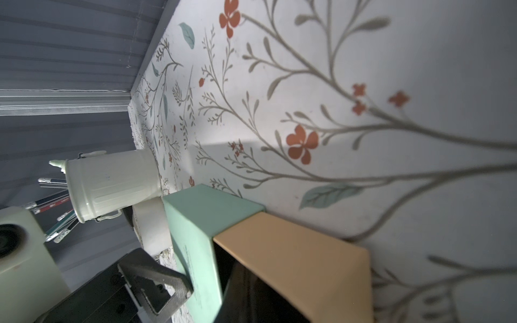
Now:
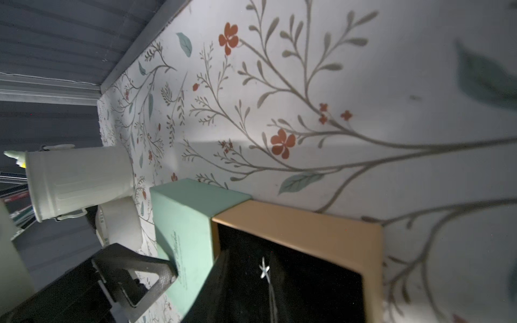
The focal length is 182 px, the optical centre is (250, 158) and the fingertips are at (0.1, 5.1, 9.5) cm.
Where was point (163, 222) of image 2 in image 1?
[176, 232]
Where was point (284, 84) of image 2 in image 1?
[300, 63]
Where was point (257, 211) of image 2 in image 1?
[266, 230]
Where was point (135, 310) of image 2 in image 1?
[157, 317]
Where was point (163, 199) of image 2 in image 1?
[172, 210]
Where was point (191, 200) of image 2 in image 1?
[196, 214]
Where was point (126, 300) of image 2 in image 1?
[149, 307]
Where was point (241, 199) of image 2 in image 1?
[252, 211]
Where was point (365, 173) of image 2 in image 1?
[434, 191]
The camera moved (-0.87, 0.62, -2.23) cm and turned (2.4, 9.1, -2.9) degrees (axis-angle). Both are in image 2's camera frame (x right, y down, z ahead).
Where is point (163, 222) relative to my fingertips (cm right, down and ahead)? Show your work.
In image 1: (176, 232)
Lens distortion: small
With the camera's turn undone = (176, 232) rotated by (-2.4, -9.1, 2.9) degrees = (133, 243)
Disparity in x = 133 - 163 = -30 px
Pixels from centre = 133 - 250 = -117 px
Depth = (focal length × move right - pixels from centre × move ahead) / disparity = (182 × (-0.87) - (-117) × (-2.23)) / (-30) = (-158.34 - 260.91) / (-30) = -419.25 / (-30) = 14.0 cm
Right of the camera ≈ -6.7 cm
Down from the camera ≈ 4.6 cm
From the fingertips = (right, down, depth) - fingertips = (-6.7, 4.6, 14.0) - (0.1, 5.1, 9.5) = (-6.8, -0.5, 4.5) cm
Would closing now pinch that exact spot? no
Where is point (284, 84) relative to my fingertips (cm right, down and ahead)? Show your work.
In image 1: (300, 63)
Lens distortion: small, but non-square pixels can throw off triangulation
Estimated depth ≈ 9.6 cm
Right of the camera ≈ 1.8 cm
Down from the camera ≈ -3.7 cm
From the fingertips = (right, down, depth) - fingertips = (1.8, -3.7, 9.6) - (0.1, 5.1, 9.5) = (1.7, -8.8, 0.1) cm
Would closing now pinch that exact spot? no
